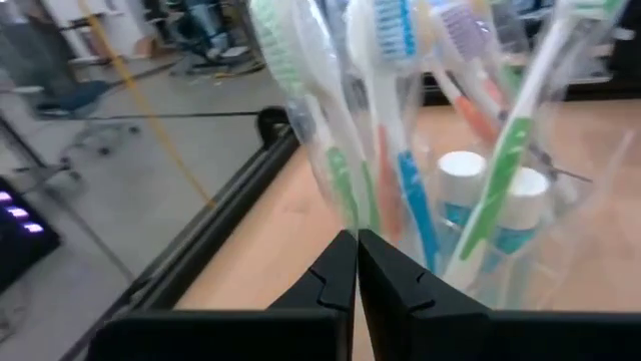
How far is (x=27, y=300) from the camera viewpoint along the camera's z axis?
158.6cm

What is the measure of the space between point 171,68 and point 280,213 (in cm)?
563.1

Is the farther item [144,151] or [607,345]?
[144,151]

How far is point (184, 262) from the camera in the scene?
26.3 cm

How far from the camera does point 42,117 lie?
2786mm

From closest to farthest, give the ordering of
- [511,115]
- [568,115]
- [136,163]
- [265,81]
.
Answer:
[511,115] < [568,115] < [136,163] < [265,81]

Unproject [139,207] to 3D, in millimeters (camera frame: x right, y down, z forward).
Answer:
(-1168, 149, 2052)

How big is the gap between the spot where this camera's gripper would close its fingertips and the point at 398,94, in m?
0.06

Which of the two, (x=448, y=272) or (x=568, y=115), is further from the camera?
(x=568, y=115)

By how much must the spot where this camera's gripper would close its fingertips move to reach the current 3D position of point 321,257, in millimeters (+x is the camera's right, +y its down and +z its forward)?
(-11, 0, -27)

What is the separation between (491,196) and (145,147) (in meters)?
3.14

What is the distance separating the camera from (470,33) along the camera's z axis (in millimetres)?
155

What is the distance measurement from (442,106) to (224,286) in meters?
0.33

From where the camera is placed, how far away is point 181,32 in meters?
4.32

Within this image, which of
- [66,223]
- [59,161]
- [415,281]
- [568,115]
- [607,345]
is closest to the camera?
[607,345]

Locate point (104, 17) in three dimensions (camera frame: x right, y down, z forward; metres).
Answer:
(-3.458, -2.626, 5.072)

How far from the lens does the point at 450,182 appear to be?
155 millimetres

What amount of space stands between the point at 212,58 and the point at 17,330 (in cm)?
362.7

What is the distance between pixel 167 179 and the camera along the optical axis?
2.27 meters

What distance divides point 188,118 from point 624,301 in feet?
11.10

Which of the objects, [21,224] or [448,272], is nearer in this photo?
[448,272]

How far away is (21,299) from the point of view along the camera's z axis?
160.3 centimetres

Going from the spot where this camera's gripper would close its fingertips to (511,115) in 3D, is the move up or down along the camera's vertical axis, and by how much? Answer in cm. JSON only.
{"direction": "up", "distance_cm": 4.7}

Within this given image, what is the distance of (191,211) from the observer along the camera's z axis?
6.185ft

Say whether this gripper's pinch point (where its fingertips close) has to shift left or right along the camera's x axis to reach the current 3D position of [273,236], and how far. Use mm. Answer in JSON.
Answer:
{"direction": "left", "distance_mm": 54}

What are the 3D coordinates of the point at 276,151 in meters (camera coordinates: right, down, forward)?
(-0.055, -0.038, 0.385)

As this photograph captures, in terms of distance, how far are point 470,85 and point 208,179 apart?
2133 mm
